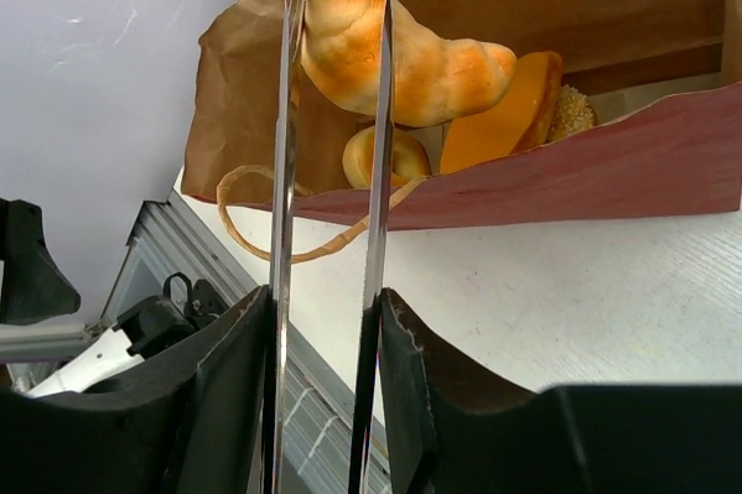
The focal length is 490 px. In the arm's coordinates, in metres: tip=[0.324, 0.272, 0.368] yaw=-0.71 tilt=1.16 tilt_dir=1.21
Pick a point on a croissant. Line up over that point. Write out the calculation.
Croissant: at (449, 79)
Where the gripper would land: (582, 310)
Error right in the image ≈ 0.019 m, after correcting for the viewing angle (in raw pixels, the point is left of the landing spot)
Error up in the image ≈ 0.086 m
Image right, in the arm's axes = (cos(yaw), sin(yaw)) = (cos(-0.71), sin(-0.71)) = (0.758, -0.652)
Image up, in the arm's axes = (-sin(yaw), cos(yaw)) = (0.652, 0.758)
Move = error right × image right + error up × image up = 0.019 × (0.758, -0.652) + 0.086 × (0.652, 0.758) = (0.070, 0.053) m
Goal = tip + move = (0.324, 0.272) + (0.070, 0.053) = (0.394, 0.325) m
Distance to move = √(0.070² + 0.053²) = 0.088 m
Lined up before the move (within 0.02 m)? 0.088 ≥ 0.02, so no
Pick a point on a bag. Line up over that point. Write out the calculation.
Bag: at (636, 11)
Where the gripper would land: (582, 310)
Error right in the image ≈ 0.070 m
Error up in the image ≈ 0.188 m
Image right, in the arm's axes = (cos(yaw), sin(yaw)) = (cos(-0.71), sin(-0.71)) = (0.758, -0.652)
Image up, in the arm's axes = (-sin(yaw), cos(yaw)) = (0.652, 0.758)
Move = error right × image right + error up × image up = 0.070 × (0.758, -0.652) + 0.188 × (0.652, 0.758) = (0.176, 0.097) m
Goal = tip + move = (0.324, 0.272) + (0.176, 0.097) = (0.500, 0.369) m
Distance to move = √(0.176² + 0.097²) = 0.201 m
Lined up before the move (within 0.02 m)? 0.201 ≥ 0.02, so no
